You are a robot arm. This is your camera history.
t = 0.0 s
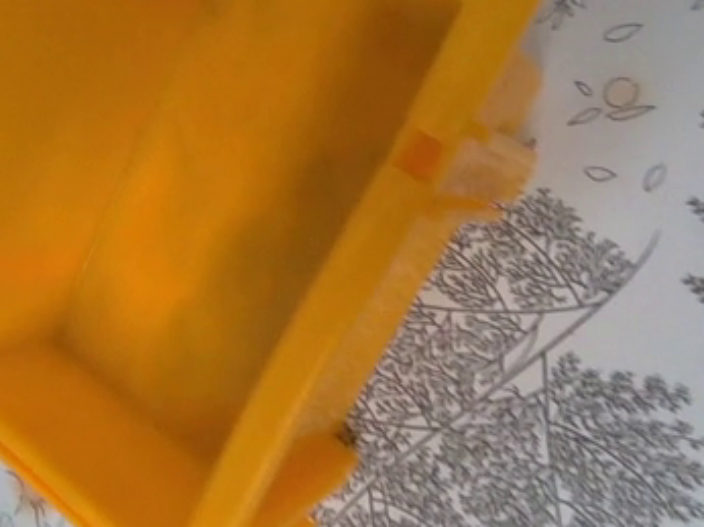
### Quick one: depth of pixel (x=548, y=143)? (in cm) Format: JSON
{"value_cm": 20.0}

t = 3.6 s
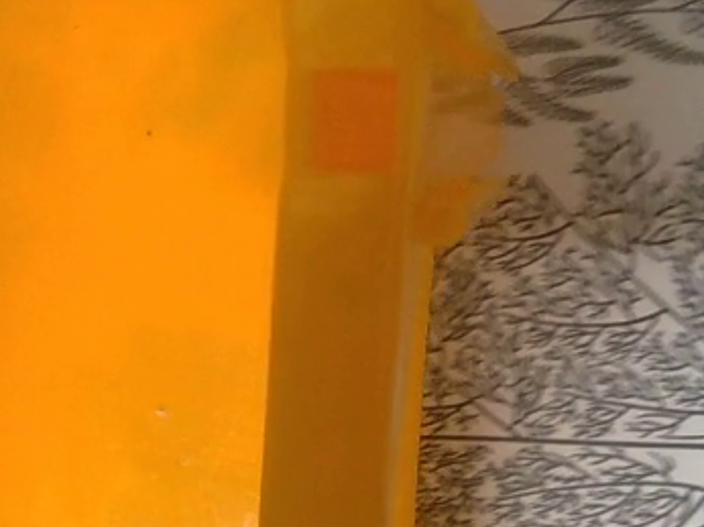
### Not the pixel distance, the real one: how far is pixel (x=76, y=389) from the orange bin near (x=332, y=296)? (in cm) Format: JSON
{"value_cm": 11.2}

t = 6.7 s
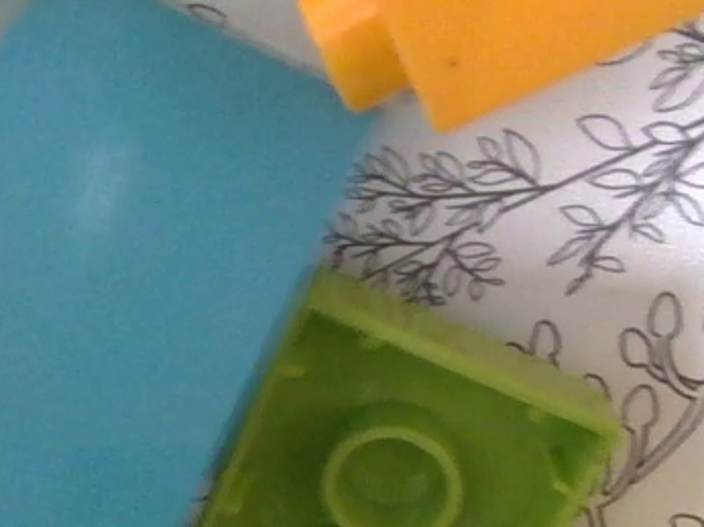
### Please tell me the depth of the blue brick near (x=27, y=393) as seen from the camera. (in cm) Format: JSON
{"value_cm": 5.2}

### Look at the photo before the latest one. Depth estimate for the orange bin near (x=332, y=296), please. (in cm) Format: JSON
{"value_cm": 5.8}

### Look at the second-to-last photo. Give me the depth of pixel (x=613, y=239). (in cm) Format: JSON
{"value_cm": 12.8}

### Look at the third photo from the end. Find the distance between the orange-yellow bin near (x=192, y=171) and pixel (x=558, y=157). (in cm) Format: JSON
{"value_cm": 10.5}

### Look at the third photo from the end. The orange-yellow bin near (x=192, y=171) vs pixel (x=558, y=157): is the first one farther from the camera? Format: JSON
{"value": true}

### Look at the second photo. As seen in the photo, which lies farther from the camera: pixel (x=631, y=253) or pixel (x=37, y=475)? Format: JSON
{"value": "pixel (x=37, y=475)"}

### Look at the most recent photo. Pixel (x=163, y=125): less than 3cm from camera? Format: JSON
{"value": false}

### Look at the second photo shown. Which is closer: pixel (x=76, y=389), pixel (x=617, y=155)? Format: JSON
{"value": "pixel (x=617, y=155)"}

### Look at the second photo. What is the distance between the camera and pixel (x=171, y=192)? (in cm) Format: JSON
{"value_cm": 14.4}

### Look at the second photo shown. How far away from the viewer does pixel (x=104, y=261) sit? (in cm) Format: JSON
{"value_cm": 14.9}

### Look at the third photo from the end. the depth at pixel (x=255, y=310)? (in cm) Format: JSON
{"value_cm": 23.1}

